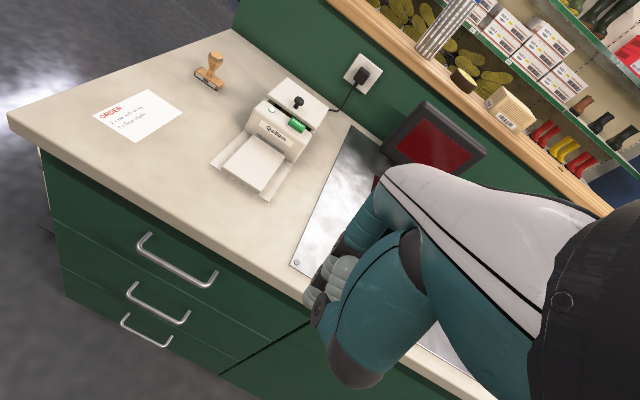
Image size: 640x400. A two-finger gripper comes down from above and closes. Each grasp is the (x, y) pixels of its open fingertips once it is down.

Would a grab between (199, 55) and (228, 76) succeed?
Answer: Yes

